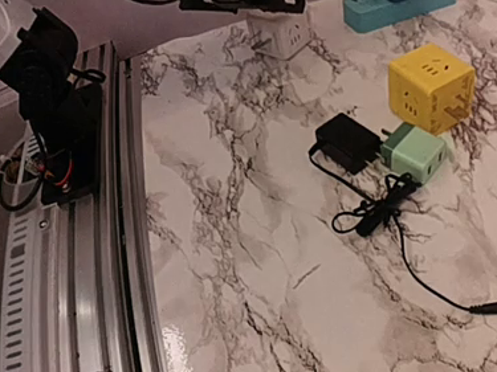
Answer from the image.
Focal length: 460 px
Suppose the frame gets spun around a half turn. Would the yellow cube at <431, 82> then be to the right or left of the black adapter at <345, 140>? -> left
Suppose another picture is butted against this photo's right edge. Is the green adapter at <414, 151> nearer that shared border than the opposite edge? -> yes
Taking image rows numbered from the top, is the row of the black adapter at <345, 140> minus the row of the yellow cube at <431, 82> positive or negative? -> positive
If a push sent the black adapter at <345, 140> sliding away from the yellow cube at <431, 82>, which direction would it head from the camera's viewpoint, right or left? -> left
